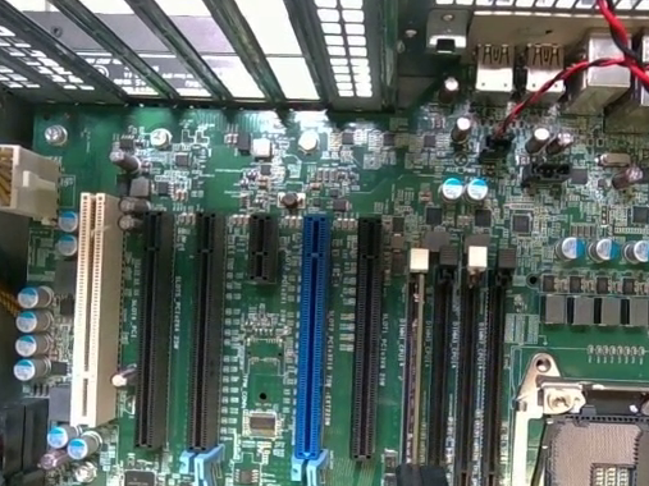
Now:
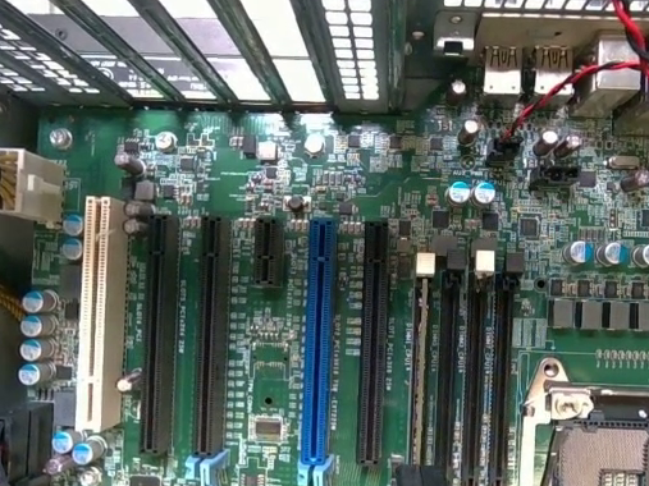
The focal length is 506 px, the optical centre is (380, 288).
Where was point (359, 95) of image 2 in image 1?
[352, 92]
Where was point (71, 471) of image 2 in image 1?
[66, 466]
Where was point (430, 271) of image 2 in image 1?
[424, 267]
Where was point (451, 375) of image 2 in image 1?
[444, 370]
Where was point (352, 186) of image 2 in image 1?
[346, 183]
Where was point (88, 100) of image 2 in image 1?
[83, 97]
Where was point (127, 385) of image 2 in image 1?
[122, 380]
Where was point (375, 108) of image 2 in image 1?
[369, 105]
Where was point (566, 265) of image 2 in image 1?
[558, 261]
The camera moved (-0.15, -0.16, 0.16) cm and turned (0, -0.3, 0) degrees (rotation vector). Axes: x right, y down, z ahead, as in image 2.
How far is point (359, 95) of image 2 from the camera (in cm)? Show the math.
Match in image 1: (352, 92)
Lens distortion: small
Without the rotation = (352, 92) rotated by (0, 0.3, 0) degrees = (355, 92)
Shift in x = 355 - 359 = -4 px, too small to triangulate
Depth by eye ~ 17.9 cm
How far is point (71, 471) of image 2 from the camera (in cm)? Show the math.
Match in image 1: (66, 466)
Lens distortion: small
Without the rotation = (66, 466) rotated by (0, 0.3, 0) degrees = (70, 465)
Shift in y = 465 - 471 = -6 px, too small to triangulate
Depth by eye ~ 19.5 cm
